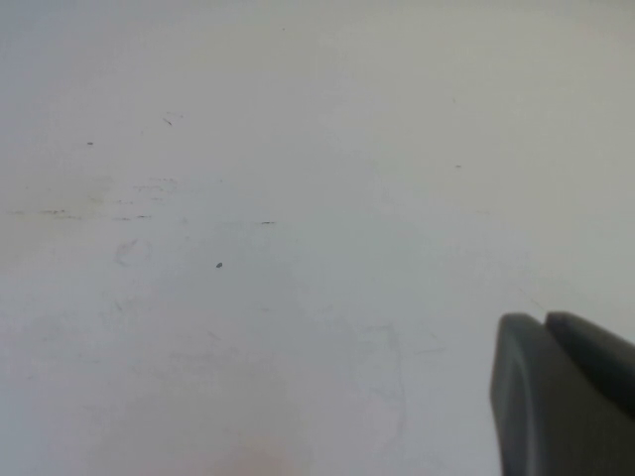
Input: Between point <101, 460> and point <571, 262>, what's closest to the camera?
Output: point <101, 460>
Input: what depth is point <558, 225> at
Give it in cm. No need to be exact. Digits only.
Output: 37
Input: Which object has the greater depth, point <43, 88> or point <280, 178>?
Output: point <43, 88>
Input: Find the depth of point <406, 102>. Give it in cm. No need to be exact. Digits only.
Output: 48
